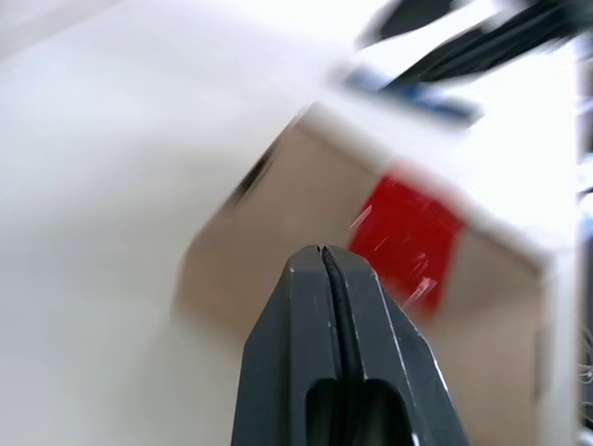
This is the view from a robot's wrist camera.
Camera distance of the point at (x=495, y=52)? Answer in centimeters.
Around 18.8 cm.
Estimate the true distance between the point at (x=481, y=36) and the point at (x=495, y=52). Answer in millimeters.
Best guess: 10 mm.
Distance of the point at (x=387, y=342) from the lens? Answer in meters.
Looks like 0.060 m.
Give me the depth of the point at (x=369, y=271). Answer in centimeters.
About 7.3 cm from the camera.
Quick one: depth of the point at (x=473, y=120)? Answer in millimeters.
It's roughly 312 mm from the lens.
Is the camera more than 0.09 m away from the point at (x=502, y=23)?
Yes
